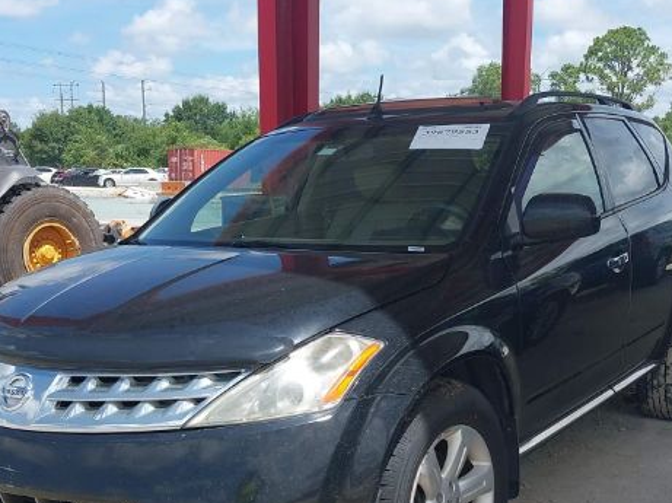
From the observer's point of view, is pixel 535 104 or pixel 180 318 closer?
pixel 180 318

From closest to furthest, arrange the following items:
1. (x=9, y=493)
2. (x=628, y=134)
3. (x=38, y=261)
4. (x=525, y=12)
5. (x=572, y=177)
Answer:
(x=9, y=493) → (x=572, y=177) → (x=628, y=134) → (x=38, y=261) → (x=525, y=12)

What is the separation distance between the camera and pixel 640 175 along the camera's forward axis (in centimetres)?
465

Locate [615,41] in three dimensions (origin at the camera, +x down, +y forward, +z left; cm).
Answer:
(-1423, 6449, -1909)

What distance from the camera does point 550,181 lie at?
3720mm

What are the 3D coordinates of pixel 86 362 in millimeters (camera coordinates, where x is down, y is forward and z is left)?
(305, 2506, 687)

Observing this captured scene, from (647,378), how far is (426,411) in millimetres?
2655

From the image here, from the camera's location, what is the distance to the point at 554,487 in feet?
13.5

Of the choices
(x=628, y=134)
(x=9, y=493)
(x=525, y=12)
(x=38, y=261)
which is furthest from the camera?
(x=525, y=12)

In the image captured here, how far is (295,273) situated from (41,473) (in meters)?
1.01

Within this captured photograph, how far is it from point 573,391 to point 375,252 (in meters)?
1.12

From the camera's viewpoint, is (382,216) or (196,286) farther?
(382,216)

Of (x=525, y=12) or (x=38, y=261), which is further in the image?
(x=525, y=12)

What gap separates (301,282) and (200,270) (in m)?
0.44

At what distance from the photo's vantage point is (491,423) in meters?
2.99

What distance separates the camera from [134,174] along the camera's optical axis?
56.6 m

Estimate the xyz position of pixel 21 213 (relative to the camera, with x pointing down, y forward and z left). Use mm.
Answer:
(-341, 8417, 2877)

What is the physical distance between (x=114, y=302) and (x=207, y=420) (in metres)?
0.62

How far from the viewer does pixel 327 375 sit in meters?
2.50

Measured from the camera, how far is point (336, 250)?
10.8ft

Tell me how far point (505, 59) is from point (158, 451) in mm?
9930

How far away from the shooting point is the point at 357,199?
365cm

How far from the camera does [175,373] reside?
2444 mm
